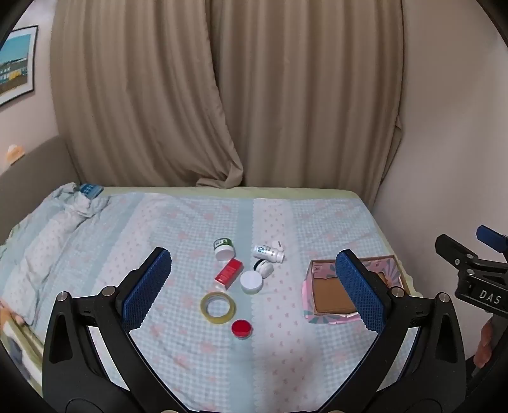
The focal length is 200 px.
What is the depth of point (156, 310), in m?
0.47
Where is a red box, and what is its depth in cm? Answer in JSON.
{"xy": [229, 273], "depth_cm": 58.7}
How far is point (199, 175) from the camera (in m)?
1.03
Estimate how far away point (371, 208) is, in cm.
105.7
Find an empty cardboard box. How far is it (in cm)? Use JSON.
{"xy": [330, 294], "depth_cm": 54.4}
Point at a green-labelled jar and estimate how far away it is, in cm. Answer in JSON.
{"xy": [224, 248], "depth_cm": 64.9}
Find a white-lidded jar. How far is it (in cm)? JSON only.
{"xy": [251, 281], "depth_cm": 57.8}
